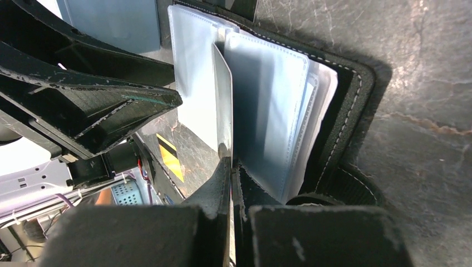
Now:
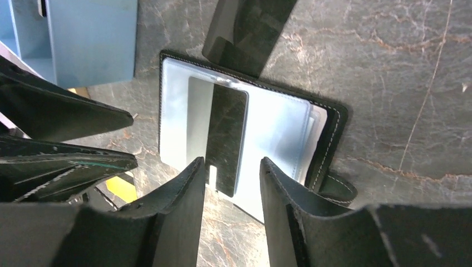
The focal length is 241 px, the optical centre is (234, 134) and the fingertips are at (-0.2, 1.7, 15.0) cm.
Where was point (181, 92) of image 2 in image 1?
[187, 44]
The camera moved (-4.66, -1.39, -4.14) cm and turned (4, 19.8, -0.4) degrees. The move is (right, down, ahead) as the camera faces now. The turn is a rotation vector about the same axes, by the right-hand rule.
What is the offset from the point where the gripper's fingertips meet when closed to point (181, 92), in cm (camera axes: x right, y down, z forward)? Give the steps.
Match in image 1: (187, 44)
Lens distortion: small
Corrected for the turn = (187, 44) rotated by (-4, -19.8, 0.4) degrees = (93, 51)
Disparity in x = 93 - 181 = -88 px
Pixels from centre = 93 - 234 = -141 px
Depth = (focal length * move right - pixels from centre * move ahead) / disparity = (241 * (-4.66) - (-141) * (-4.14)) / (-88) = (-1123.06 - 583.74) / (-88) = -1706.8 / (-88) = 19.4 cm
Right of the camera = (x - centre x) * depth / focal length = (181 - 234) * 19.4 / 241 = -4.3 cm
Down from the camera = (y - centre y) * depth / focal length = (92 - 134) * 19.4 / 241 = -3.4 cm
From the fingertips = (right, down, depth) - fingertips = (-4.3, -3.4, 19.4) - (-0.2, 1.7, 15.0) = (-4.1, -5.1, 4.4) cm
Between the fingers? no
